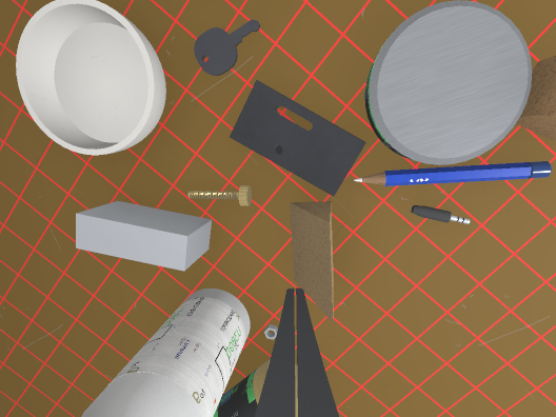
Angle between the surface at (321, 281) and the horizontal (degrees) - 63°
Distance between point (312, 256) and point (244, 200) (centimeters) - 6 cm
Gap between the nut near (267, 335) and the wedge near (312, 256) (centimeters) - 4 cm
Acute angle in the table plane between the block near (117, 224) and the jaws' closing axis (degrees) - 10°
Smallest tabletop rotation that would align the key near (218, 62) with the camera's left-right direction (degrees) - 30°
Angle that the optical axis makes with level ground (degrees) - 74°
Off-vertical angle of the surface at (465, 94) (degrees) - 90°
